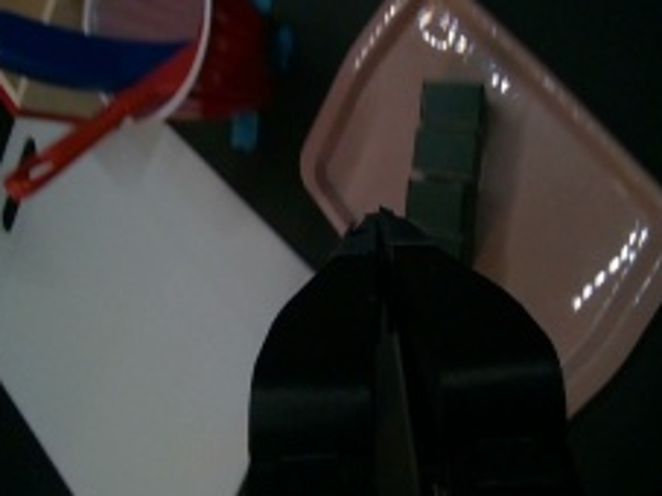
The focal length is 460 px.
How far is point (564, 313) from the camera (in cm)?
25.9
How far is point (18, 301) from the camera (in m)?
0.43
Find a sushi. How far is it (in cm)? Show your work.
Pixel: (450, 144)
Edge pixels: (415, 153), (479, 153)
Apparent span = 479 - 415 = 64 px
Physical span: about 3.6 cm
Distance from the camera = focal length * physical span / apparent span = 460 * 3.6 / 64 = 25.9 cm
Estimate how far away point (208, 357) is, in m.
0.35
